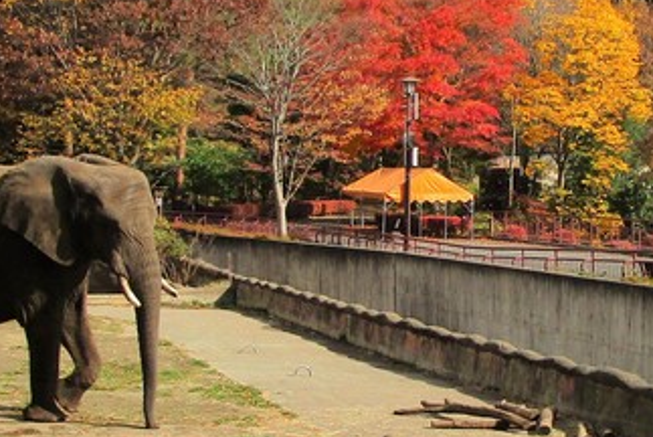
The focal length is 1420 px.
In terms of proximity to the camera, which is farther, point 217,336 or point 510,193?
point 510,193

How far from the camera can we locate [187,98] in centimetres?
4291

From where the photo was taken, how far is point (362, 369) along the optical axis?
76.2ft

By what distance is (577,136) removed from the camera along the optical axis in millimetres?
48014

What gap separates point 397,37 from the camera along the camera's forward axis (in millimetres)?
47882

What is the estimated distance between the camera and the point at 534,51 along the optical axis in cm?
4995

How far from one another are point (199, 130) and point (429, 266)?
857 inches

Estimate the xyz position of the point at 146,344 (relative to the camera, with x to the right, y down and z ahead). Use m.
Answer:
(-1.87, 1.31, 14.94)

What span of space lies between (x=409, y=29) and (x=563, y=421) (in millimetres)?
31615

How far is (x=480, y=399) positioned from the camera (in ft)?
65.5

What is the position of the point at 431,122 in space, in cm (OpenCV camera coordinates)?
(352, -321, 4725)

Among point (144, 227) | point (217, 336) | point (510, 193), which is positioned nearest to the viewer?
point (144, 227)

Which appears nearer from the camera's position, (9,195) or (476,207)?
(9,195)

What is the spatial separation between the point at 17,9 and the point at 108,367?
24694 millimetres

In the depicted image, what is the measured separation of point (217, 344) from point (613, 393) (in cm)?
1023

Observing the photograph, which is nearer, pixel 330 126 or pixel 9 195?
pixel 9 195

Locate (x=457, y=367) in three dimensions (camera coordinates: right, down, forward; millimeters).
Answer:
(2005, 2260, 21712)

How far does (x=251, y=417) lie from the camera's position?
1713 cm

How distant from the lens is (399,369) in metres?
23.3

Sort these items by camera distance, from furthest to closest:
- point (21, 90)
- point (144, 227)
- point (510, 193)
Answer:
point (510, 193)
point (21, 90)
point (144, 227)

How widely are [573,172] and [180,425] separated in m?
35.0

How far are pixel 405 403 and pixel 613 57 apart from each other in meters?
30.6

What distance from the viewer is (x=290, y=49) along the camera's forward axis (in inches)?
1761
